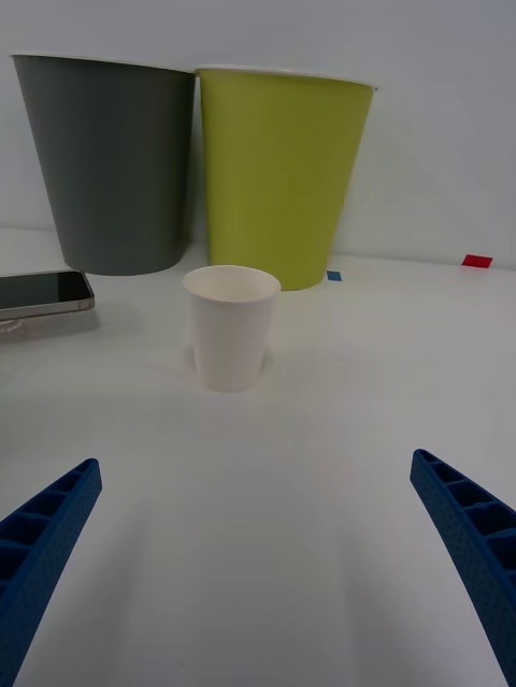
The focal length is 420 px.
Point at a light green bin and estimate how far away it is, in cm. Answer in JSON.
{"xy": [280, 173], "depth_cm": 44.5}
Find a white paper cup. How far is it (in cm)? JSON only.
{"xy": [230, 324], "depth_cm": 29.0}
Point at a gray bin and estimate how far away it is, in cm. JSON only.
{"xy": [113, 162], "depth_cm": 45.4}
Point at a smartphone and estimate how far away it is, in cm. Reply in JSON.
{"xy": [41, 292], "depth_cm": 37.9}
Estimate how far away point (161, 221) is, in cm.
52.1
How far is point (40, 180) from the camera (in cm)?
64.4
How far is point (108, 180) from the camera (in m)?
0.464
